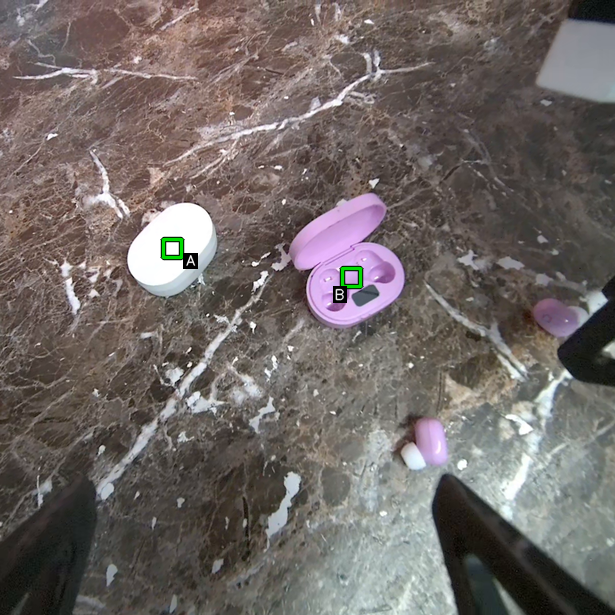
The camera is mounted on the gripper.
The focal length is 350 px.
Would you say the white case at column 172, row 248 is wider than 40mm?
yes
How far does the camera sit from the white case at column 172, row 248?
212mm
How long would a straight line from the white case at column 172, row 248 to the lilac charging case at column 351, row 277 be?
110mm
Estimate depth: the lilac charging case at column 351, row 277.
206mm
